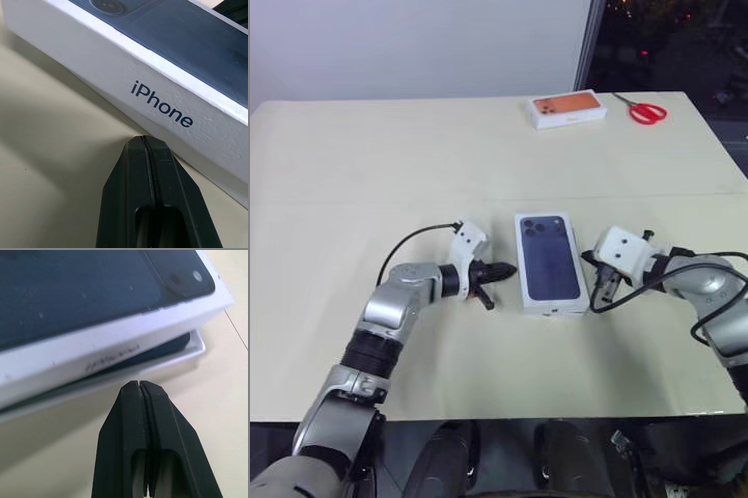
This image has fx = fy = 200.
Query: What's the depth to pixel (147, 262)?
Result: 10.7 cm
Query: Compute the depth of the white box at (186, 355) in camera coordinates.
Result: 16.2 cm
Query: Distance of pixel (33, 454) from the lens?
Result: 9.6 cm
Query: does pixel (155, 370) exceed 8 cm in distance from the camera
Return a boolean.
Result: true
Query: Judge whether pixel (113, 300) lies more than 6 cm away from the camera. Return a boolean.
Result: true
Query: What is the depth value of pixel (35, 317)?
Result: 7.6 cm
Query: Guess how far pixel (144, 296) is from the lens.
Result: 9.8 cm
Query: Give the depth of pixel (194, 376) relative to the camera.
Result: 16.1 cm
